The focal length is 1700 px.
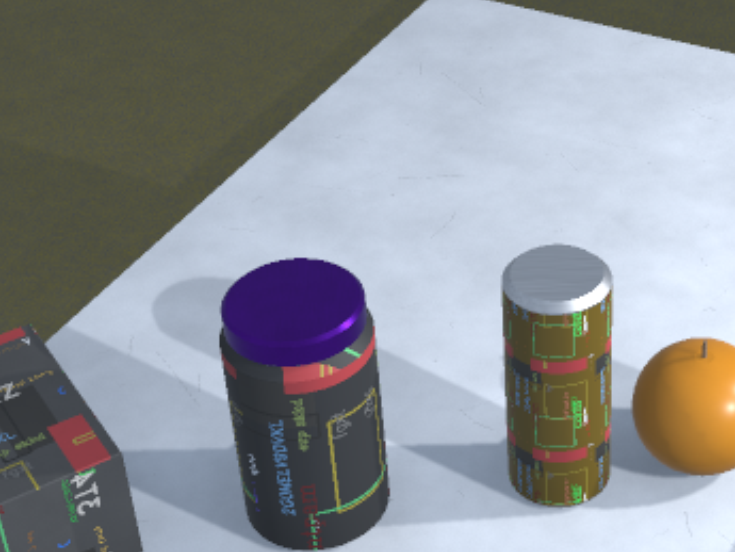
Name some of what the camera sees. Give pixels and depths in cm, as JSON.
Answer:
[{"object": "box", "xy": [22, 465], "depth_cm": 82.6}, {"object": "jar", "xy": [305, 403], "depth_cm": 79.3}, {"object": "can", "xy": [557, 374], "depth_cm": 80.7}]

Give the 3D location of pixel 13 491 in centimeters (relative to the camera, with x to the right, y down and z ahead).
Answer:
(-16.2, 9.9, 81.2)

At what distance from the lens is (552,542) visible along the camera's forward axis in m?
0.848

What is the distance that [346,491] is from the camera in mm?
832

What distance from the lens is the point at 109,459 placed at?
2.708ft

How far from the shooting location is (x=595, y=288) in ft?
2.595

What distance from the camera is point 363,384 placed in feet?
2.645

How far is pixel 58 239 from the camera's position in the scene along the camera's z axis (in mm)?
2610

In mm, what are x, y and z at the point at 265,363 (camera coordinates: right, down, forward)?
(-46, 40, 785)

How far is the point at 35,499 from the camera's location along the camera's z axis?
81.5 cm

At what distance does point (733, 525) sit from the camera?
84.5cm
